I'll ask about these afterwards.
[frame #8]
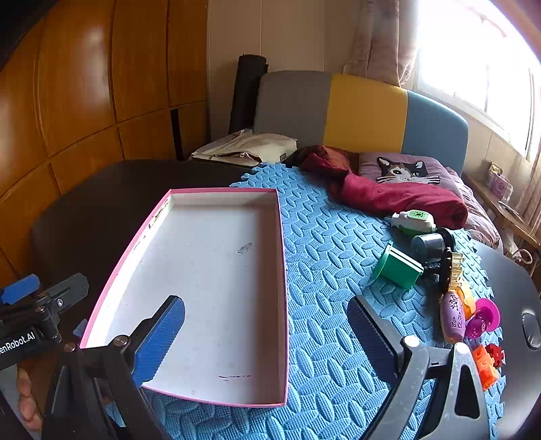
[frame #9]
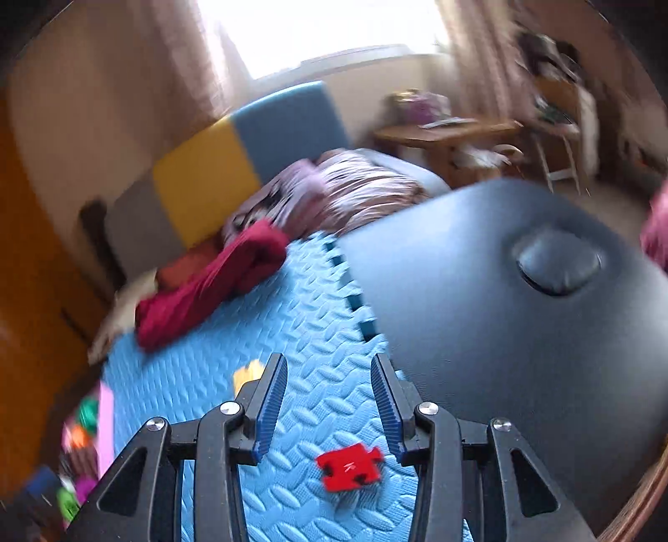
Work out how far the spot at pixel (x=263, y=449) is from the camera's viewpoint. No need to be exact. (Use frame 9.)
~3 inches

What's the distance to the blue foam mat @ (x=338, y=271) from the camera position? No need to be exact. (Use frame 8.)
~10 inches

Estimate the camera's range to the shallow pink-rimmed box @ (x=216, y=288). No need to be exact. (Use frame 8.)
~9 inches

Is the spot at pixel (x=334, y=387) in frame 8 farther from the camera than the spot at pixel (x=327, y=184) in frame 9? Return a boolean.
False

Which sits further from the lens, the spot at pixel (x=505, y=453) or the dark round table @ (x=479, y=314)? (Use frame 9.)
The dark round table @ (x=479, y=314)

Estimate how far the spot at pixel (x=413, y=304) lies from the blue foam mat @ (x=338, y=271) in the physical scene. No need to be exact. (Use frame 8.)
~4 inches

